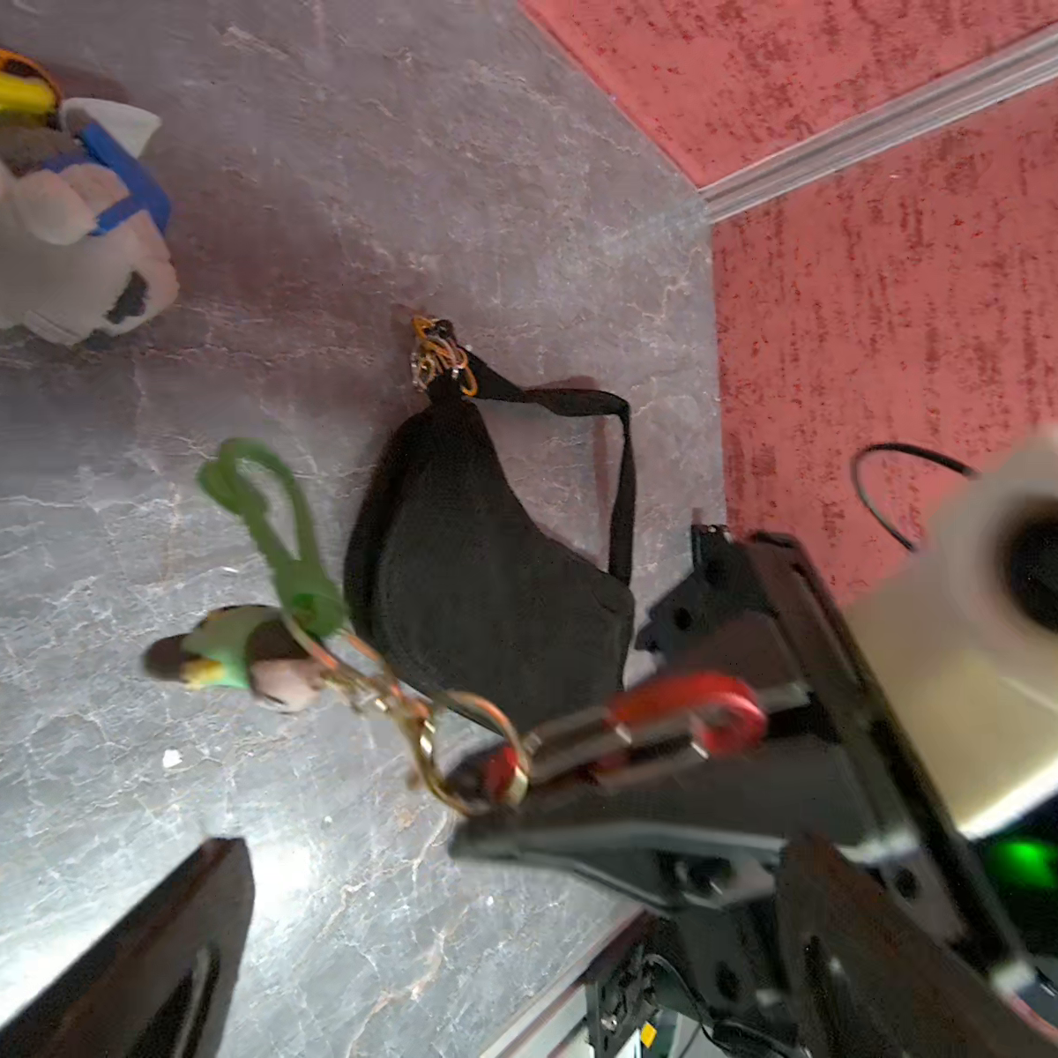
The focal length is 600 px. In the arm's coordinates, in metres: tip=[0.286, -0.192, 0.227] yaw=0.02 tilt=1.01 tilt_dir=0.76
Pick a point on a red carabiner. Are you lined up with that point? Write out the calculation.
Red carabiner: at (669, 718)
Going straight down, the gripper lands at: (94, 713)
Offset right in the image: about 0.043 m
Offset up in the image: about 0.016 m
Image right, in the arm's axes = (cos(yaw), sin(yaw)) = (cos(0.02), sin(0.02)) = (1.000, 0.020)
Image up, in the arm's axes = (-sin(yaw), cos(yaw)) = (-0.020, 1.000)
Move = offset right * image right + offset up * image up = 0.043 * (1.000, 0.020) + 0.016 * (-0.020, 1.000) = (0.043, 0.017) m
New position = tip + move = (0.286, -0.192) + (0.043, 0.017) = (0.329, -0.175) m
Distance to move = sqrt(0.043^2 + 0.017^2) = 0.046 m
Lined up (within 0.02 m)? 0.046 >= 0.02, so no
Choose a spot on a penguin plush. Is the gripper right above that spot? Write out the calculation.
Penguin plush: at (37, 210)
Going straight down, the gripper lands at: (94, 713)
Offset right in the image: about -0.044 m
Offset up in the image: about 0.154 m
Image right, in the arm's axes = (cos(yaw), sin(yaw)) = (cos(0.02), sin(0.02)) = (1.000, 0.020)
Image up, in the arm's axes = (-sin(yaw), cos(yaw)) = (-0.020, 1.000)
Move = offset right * image right + offset up * image up = -0.044 * (1.000, 0.020) + 0.154 * (-0.020, 1.000) = (-0.047, 0.153) m
New position = tip + move = (0.286, -0.192) + (-0.047, 0.153) = (0.239, -0.039) m
Distance to move = sqrt((-0.047)^2 + 0.153^2) = 0.160 m
Lined up (within 0.02 m)? 0.160 >= 0.02, so no
